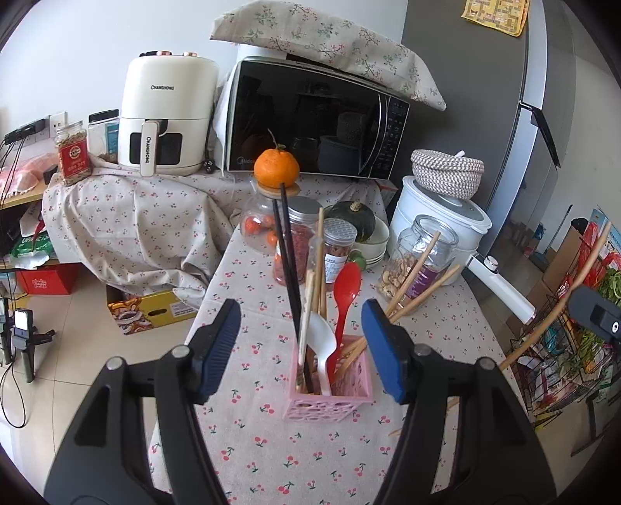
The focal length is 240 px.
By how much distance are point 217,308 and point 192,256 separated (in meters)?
0.250

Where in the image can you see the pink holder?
[330,389]

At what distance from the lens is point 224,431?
0.196 meters

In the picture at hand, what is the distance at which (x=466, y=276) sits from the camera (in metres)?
0.572

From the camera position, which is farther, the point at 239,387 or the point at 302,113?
the point at 302,113

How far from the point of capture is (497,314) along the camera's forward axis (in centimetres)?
86.7

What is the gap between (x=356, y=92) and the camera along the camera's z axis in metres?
0.459

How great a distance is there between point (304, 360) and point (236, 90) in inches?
17.99

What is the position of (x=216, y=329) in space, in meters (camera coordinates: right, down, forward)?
(-0.034, 0.035, 0.088)

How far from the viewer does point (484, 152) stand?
1.587ft

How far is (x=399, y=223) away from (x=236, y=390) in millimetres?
444

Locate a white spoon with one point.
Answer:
[322,350]

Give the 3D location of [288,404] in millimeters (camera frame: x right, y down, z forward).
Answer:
(-11, 152, 190)

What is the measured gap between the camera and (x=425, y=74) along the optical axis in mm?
436

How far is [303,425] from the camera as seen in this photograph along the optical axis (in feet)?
0.725

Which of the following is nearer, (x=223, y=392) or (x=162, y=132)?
(x=223, y=392)

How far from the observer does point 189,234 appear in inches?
20.59

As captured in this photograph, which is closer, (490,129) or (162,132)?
(162,132)

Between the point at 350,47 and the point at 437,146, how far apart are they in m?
0.440

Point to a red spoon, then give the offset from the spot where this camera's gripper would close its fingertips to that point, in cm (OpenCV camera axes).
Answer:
[346, 299], offset (4.4, 1.9, 9.3)
